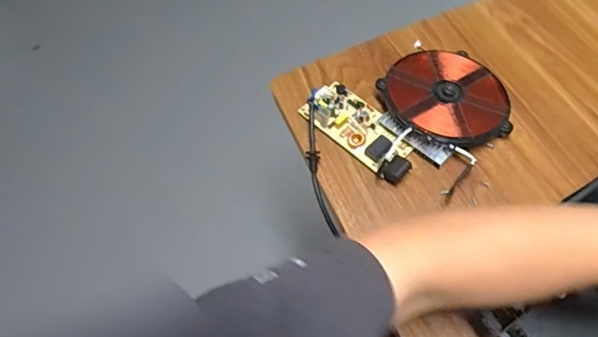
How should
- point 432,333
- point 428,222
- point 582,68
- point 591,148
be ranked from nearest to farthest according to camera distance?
point 428,222 → point 432,333 → point 591,148 → point 582,68

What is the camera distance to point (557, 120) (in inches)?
22.19

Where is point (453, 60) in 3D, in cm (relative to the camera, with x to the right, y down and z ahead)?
(20.6, -14.5, 60.4)

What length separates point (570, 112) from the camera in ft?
1.862

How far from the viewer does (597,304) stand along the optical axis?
427mm

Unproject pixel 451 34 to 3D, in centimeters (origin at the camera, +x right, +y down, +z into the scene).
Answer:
(22.2, -19.5, 65.4)

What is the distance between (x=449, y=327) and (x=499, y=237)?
0.197 metres

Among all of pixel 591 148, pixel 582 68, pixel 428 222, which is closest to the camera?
pixel 428 222

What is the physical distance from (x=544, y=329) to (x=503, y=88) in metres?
0.307

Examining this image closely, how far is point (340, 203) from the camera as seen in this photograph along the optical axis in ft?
1.794

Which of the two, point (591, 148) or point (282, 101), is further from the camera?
point (282, 101)

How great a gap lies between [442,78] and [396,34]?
11.8 cm

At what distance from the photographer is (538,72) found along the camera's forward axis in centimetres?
61.3

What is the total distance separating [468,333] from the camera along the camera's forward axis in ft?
1.507

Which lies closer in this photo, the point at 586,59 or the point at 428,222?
the point at 428,222

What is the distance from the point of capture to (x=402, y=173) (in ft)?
1.755

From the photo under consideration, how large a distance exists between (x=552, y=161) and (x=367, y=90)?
252mm

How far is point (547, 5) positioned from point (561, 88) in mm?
151

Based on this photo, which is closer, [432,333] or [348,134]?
[432,333]

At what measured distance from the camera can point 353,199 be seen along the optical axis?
540 mm

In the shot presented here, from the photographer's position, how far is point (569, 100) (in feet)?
1.900

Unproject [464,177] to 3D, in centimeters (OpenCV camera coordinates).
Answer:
(19.2, 1.1, 53.2)

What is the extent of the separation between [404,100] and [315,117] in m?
0.110
